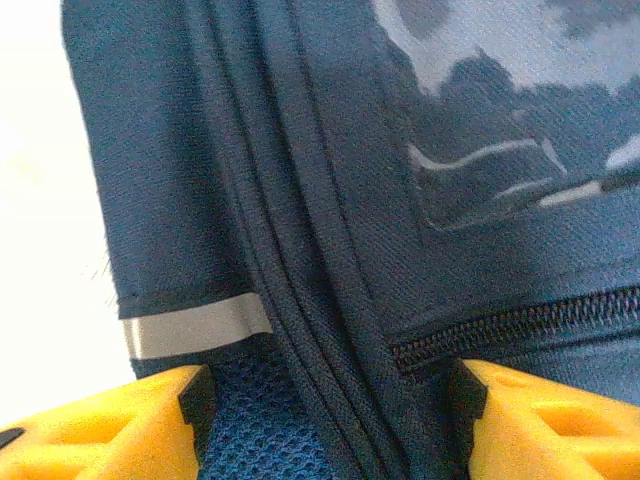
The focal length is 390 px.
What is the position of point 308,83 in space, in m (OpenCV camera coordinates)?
(-0.004, -0.040, 0.099)

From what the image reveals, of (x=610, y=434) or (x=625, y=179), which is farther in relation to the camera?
(x=625, y=179)

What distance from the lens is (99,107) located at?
106 mm

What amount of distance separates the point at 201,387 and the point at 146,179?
55 mm

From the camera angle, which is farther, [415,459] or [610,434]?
[415,459]

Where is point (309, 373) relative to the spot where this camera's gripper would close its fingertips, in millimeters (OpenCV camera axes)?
(-5, -2, 1)

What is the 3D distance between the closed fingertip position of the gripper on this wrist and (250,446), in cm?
2.8

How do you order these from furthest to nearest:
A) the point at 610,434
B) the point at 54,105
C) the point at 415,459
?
the point at 54,105
the point at 415,459
the point at 610,434

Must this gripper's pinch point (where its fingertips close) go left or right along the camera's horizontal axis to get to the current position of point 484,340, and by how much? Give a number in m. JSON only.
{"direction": "right", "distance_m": 0.039}

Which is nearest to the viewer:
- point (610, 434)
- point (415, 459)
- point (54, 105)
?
point (610, 434)

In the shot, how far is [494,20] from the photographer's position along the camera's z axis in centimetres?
10.5

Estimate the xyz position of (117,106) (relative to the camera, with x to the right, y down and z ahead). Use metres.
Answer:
(-0.056, -0.036, 0.105)

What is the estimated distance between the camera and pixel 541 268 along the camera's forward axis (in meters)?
0.101

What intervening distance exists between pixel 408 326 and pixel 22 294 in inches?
4.65

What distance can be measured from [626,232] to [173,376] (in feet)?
0.379

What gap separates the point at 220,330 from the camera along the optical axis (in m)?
0.102

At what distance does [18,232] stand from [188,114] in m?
0.070

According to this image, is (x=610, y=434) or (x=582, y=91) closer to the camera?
(x=610, y=434)

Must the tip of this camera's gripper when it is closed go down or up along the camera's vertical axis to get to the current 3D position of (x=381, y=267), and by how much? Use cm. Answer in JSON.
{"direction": "up", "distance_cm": 2.8}

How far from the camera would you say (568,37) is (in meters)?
0.106

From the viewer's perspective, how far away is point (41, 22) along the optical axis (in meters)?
0.121

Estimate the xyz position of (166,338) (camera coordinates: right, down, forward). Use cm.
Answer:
(-4.1, 2.6, 10.2)

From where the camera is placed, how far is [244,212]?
0.096 m

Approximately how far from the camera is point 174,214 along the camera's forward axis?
0.102 metres

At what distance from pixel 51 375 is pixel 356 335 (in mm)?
99

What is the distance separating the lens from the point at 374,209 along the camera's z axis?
99mm
